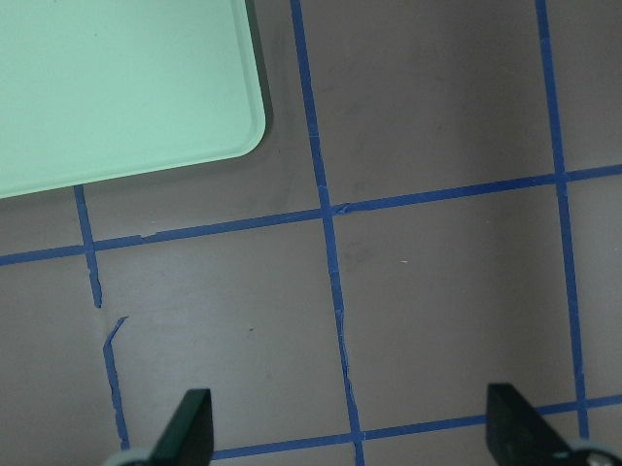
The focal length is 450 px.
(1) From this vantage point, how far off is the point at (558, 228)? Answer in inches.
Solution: about 18.1 in
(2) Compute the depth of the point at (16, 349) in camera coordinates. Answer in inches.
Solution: about 18.6 in
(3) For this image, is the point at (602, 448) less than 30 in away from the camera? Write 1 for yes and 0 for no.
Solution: 1
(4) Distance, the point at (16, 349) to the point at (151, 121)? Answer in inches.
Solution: about 11.0 in
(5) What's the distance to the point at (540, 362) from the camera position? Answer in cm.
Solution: about 47.4 cm
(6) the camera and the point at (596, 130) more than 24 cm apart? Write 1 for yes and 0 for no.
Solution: 1
